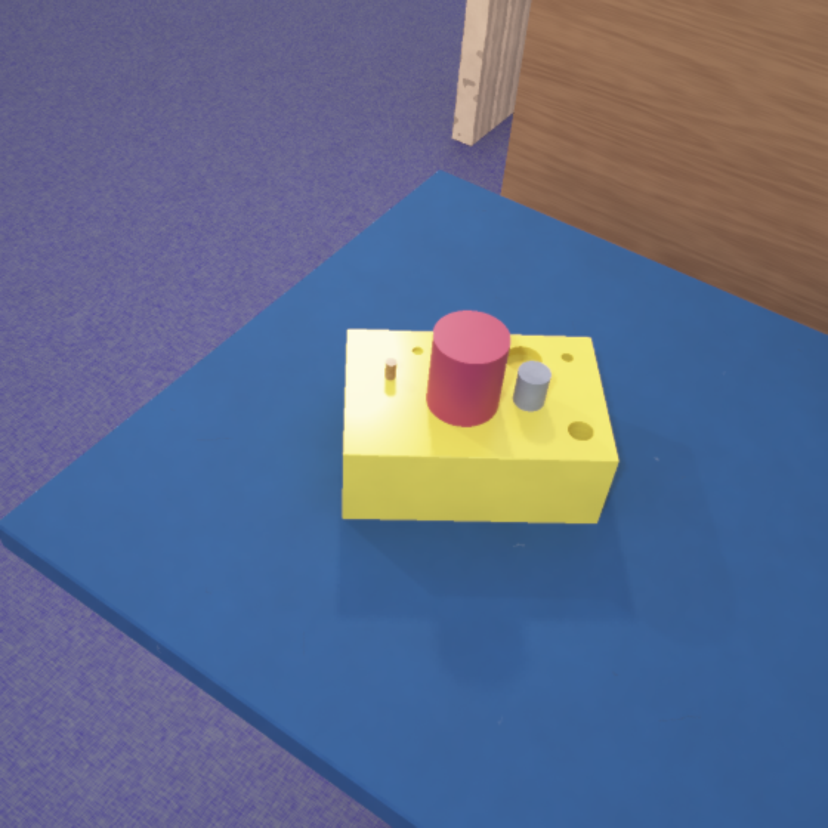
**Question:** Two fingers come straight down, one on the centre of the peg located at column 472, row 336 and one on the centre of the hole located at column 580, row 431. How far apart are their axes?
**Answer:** 9 centimeters

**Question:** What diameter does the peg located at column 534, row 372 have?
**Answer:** 2 centimeters

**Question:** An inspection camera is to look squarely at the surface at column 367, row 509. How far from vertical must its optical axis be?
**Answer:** 90°

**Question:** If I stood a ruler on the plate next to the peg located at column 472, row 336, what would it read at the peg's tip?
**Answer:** 6 centimeters

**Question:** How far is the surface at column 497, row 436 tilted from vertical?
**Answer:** 90°

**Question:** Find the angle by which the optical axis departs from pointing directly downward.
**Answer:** 43°

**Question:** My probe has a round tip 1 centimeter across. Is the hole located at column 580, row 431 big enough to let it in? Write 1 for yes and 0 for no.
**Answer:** 1

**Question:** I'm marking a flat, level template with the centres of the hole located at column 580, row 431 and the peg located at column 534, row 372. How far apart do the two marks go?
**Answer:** 4 centimeters

